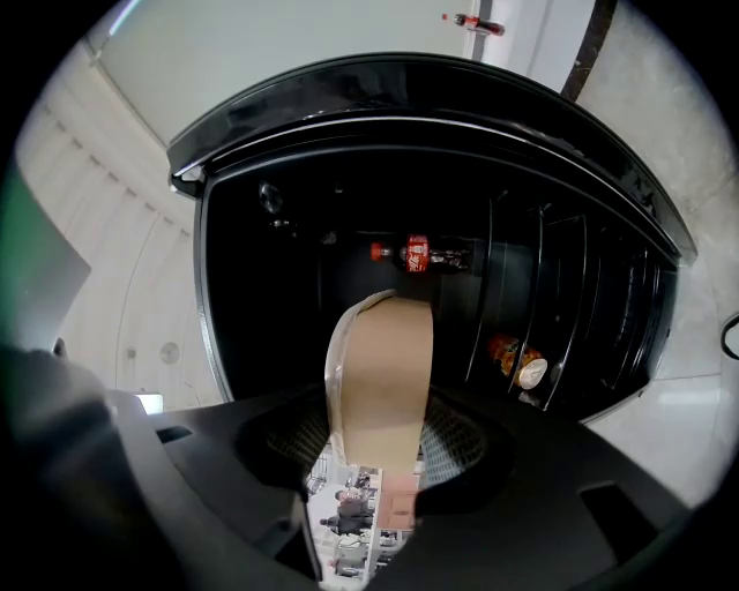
[request] Where in the image can you see a cola bottle? If it isn't there, say "none".
[reply] (422,255)
[request] Please give distance of the container @ (381,371) from the point at (386,381). Roughly is fine. Say it as you would aloud. If it isn't there, say "none".
[reply] Five millimetres
[request] How far away does the point at (426,343) sit from the point where this was shot? Roughly is fine. Say it as you would aloud.
[reply] Eighty-six millimetres
